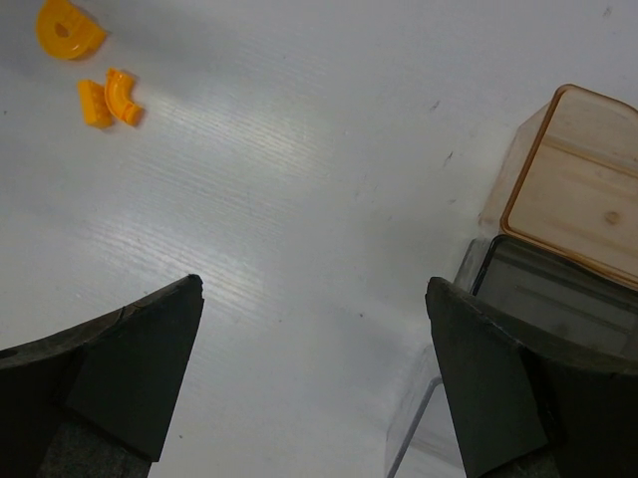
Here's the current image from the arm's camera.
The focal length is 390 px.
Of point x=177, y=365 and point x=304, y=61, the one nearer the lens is point x=177, y=365.
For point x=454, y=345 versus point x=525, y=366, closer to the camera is point x=525, y=366.
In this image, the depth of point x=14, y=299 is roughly 31 cm.
